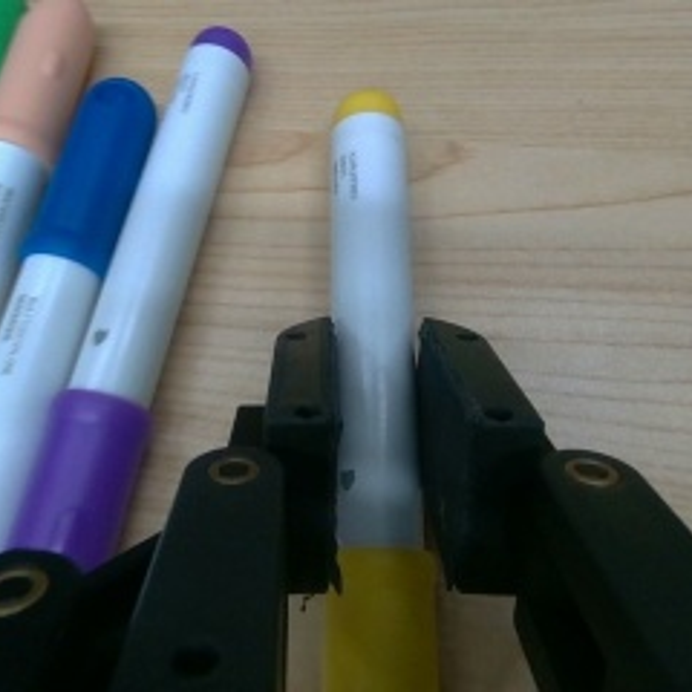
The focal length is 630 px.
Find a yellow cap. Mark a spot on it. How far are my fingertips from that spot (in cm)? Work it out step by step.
Where the fingertips would meet: at (362, 381), depth ≈ 11.2 cm
Yellow cap: at (379, 653), depth ≈ 7.8 cm
Forward = object depth - fingertip depth = 7.8 - 11.2 = -3.4 cm
Right of the fingertips ≈ -0.1 cm
Down from the fingertips ≈ 3.2 cm
Distance = √(forward² + right² + down²) = √((-3.4)² + (-0.1)² + 3.2²) = 4.7 cm
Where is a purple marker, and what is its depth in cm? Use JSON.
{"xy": [73, 508], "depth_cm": 9.6}
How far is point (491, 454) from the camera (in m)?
0.07
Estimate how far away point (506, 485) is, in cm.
7.5
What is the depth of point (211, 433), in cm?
11.6
